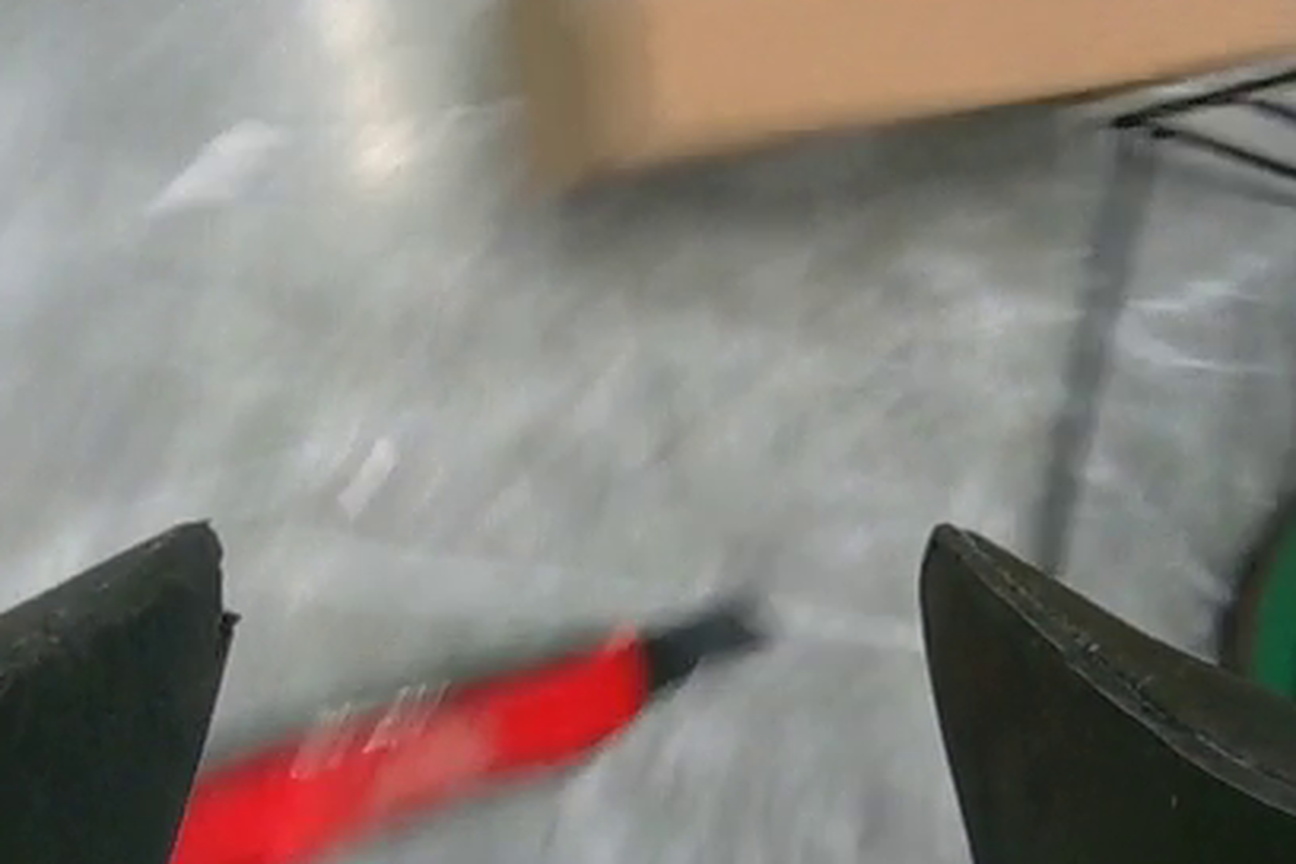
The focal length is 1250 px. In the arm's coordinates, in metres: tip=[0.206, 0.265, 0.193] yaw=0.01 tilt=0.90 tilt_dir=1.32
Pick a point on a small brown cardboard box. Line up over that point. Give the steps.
Small brown cardboard box: pixel (741, 4)
Where the gripper would land: (381, 457)
Error right in the image ≈ 0.060 m
Error up in the image ≈ 0.096 m
Image right, in the arm's axes = (cos(yaw), sin(yaw)) = (cos(0.01), sin(0.01)) = (1.000, 0.010)
Image up, in the arm's axes = (-sin(yaw), cos(yaw)) = (-0.010, 1.000)
Move = error right · image right + error up · image up = 0.060 · (1.000, 0.010) + 0.096 · (-0.010, 1.000) = (0.059, 0.097) m
Target = tip + move = (0.206, 0.265) + (0.059, 0.097) = (0.265, 0.362) m
Distance to move = √(0.059² + 0.097²) = 0.114 m
Lined up before moving (within 0.02 m)? 0.114 ≥ 0.02, so no
